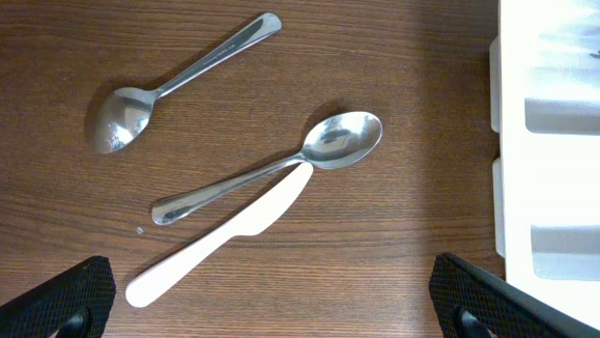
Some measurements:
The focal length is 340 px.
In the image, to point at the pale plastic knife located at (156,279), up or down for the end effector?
Down.
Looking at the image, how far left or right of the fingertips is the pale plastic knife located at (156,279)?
9.2 cm to the left.
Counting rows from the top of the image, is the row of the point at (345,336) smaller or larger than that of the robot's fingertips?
Larger.
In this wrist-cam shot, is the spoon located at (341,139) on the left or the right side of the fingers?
Right.
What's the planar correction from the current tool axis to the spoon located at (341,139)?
5.5 cm to the right, then 3.9 cm down.
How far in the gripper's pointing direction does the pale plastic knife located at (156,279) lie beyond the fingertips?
12.2 cm.
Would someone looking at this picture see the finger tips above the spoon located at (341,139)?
No.
